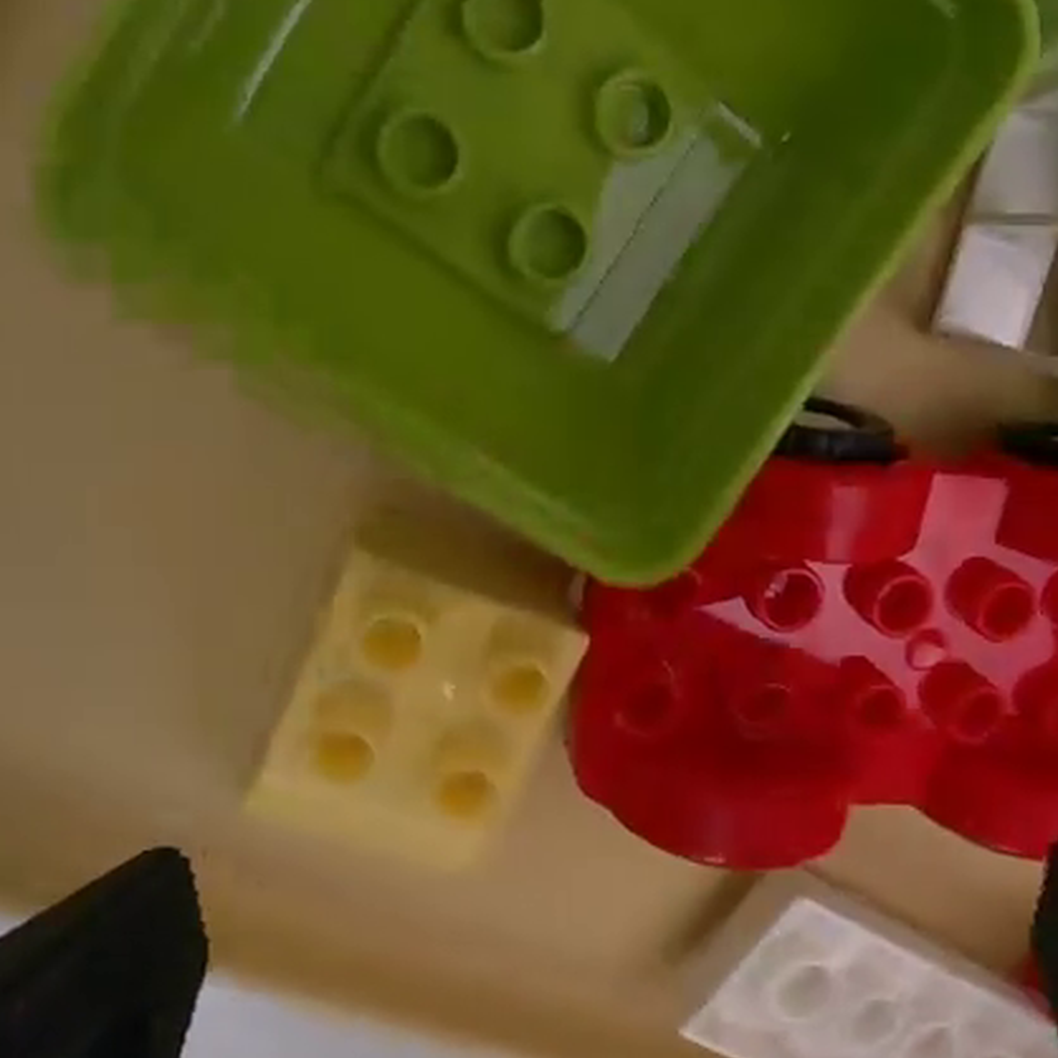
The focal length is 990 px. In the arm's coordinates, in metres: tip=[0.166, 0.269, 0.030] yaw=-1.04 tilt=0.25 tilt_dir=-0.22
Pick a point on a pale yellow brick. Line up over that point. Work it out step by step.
Pale yellow brick: pixel (423, 704)
Spot straight below the gripper: (565, 692)
Offset right in the image ≈ -0.020 m
Offset up in the image ≈ 0.000 m
Image right, in the arm's axes = (cos(yaw), sin(yaw)) = (cos(-1.04), sin(-1.04)) = (0.506, -0.862)
Image up, in the arm's axes = (-sin(yaw), cos(yaw)) = (0.862, 0.506)
Move = offset right * image right + offset up * image up = -0.020 * (0.506, -0.862) + 0.000 * (0.862, 0.506) = (-0.010, 0.017) m
Target = tip + move = (0.166, 0.269) + (-0.010, 0.017) = (0.156, 0.286) m
Distance to move = sqrt((-0.010)^2 + 0.017^2) = 0.01972 m
Lined up before the move (within 0.02 m)? 0.01972 < 0.02, so yes
